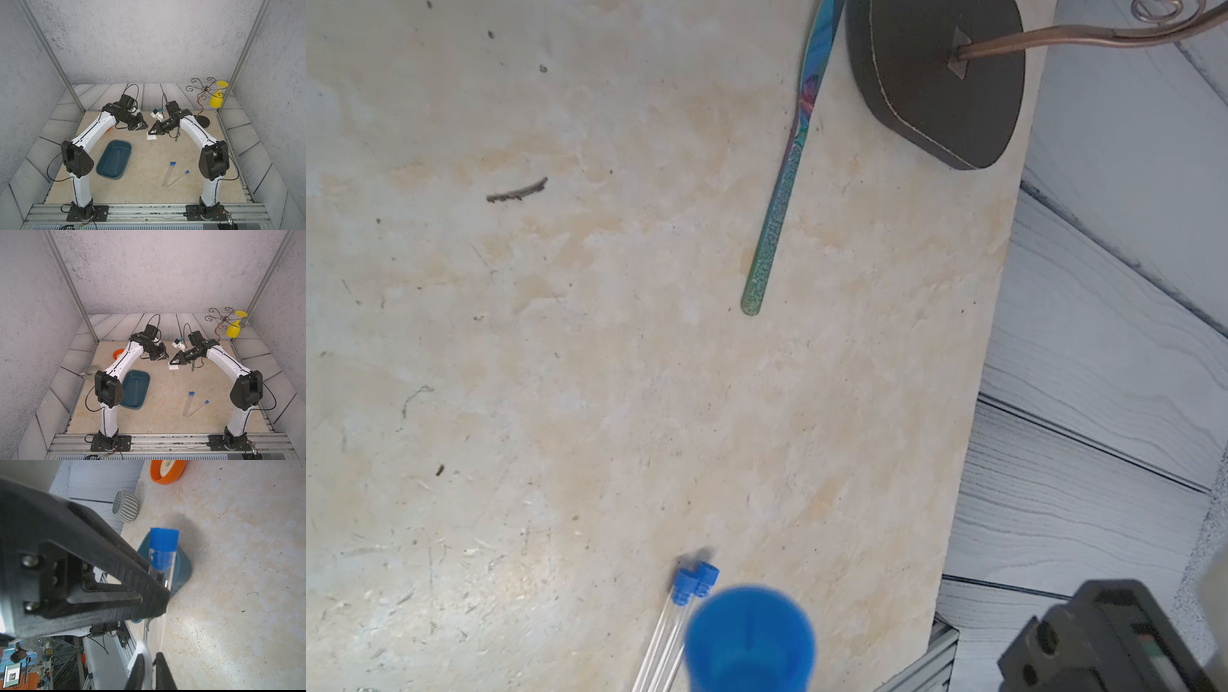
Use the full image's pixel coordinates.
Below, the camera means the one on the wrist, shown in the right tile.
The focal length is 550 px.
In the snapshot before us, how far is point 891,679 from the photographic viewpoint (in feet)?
2.031

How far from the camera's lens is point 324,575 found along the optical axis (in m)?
0.212

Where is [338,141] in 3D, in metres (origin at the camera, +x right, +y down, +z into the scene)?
(-0.158, -0.070, 0.204)

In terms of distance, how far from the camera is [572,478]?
290mm

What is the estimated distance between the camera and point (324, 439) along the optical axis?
8.19 inches

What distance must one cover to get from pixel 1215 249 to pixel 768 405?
0.456 m

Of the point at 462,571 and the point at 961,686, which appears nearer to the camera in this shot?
the point at 462,571

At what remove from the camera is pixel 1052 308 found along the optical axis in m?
0.644

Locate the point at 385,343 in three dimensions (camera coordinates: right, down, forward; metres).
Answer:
(-0.158, -0.001, 0.220)

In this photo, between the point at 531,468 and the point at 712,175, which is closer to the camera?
the point at 531,468

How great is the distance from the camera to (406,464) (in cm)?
23.0

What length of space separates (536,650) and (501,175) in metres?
0.236

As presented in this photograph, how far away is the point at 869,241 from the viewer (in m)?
0.442

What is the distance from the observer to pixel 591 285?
0.929ft

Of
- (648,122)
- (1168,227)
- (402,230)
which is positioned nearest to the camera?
(402,230)

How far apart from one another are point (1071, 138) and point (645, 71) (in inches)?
20.01

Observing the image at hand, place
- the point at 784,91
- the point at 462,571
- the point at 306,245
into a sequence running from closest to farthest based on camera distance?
the point at 306,245 → the point at 462,571 → the point at 784,91

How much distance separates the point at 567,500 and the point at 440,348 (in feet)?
0.333

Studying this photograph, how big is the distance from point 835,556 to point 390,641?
0.356m

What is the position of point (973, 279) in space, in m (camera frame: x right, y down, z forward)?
(0.199, -0.057, 0.568)

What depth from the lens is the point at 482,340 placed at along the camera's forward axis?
0.248 metres

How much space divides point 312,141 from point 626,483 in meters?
0.203

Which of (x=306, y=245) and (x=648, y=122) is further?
(x=648, y=122)
